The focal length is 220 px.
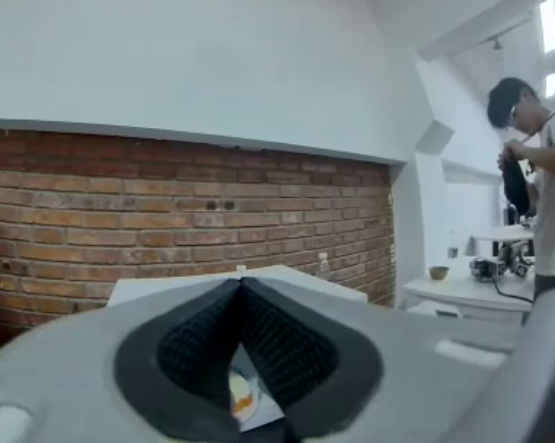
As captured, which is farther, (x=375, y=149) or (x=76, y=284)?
(x=375, y=149)

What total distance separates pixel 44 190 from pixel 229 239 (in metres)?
0.68

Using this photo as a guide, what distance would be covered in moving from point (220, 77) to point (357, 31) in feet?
3.76

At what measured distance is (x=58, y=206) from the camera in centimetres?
50.5

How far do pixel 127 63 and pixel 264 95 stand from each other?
50.2 cm

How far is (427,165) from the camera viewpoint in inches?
49.59

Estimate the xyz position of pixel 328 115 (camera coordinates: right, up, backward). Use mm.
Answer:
(239, 459, -900)

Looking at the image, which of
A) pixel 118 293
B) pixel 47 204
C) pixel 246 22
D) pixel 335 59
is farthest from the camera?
pixel 335 59

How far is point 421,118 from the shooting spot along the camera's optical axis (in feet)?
3.60

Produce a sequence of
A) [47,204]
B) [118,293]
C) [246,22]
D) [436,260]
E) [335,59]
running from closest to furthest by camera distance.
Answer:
[118,293] → [47,204] → [246,22] → [335,59] → [436,260]

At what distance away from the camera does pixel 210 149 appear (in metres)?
0.77

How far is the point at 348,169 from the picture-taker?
116.2 cm

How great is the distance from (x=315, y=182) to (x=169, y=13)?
0.96 meters

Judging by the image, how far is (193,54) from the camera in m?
0.58

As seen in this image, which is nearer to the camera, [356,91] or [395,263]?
[356,91]

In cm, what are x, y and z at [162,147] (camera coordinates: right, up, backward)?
(-40.7, 25.2, -67.7)

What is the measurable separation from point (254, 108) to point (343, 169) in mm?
619

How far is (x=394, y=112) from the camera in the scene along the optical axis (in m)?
1.20

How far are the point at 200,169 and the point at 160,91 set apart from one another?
12.31 inches

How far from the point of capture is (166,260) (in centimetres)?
70.3

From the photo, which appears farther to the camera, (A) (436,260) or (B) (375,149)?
(A) (436,260)

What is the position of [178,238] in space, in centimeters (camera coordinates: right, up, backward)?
(-34.1, -6.8, -72.2)

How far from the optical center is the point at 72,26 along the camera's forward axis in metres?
0.34
